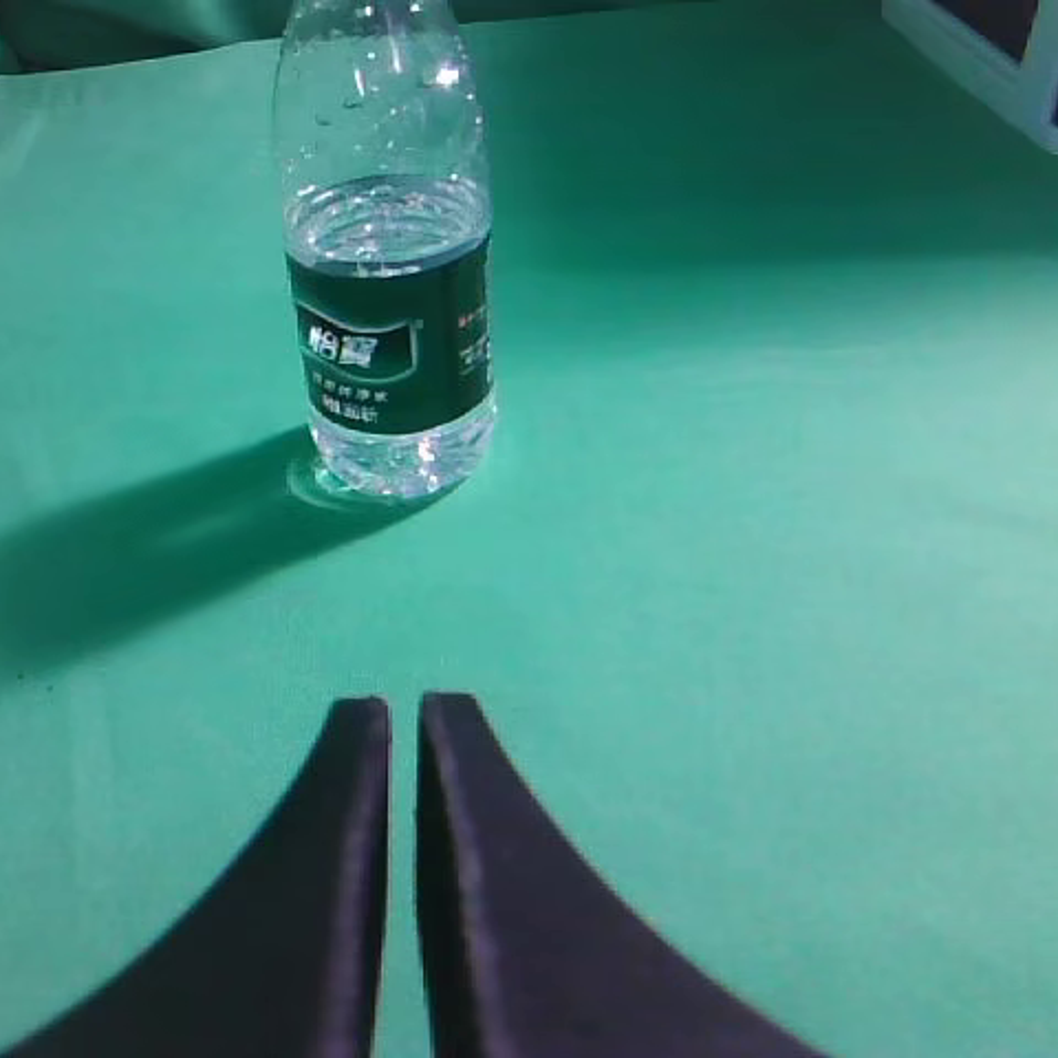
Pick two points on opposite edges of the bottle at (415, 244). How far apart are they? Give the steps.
Real size ~ 5.6 cm
Edges: (286, 255), (489, 238)
Size in the image = sqrt((489 - 286)**2 + (255 - 238)**2) = 204 px
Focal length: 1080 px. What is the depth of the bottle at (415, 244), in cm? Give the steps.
Depth = focal length * real size / size in the image = 1080 * 5.6 / 204 = 29.6 cm
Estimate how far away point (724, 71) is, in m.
0.60
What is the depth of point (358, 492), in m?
0.35
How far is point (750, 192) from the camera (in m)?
0.49
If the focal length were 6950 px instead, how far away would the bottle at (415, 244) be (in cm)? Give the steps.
Depth = focal length * real size / size in the image = 6950 * 5.6 / 204 = 190.8 cm
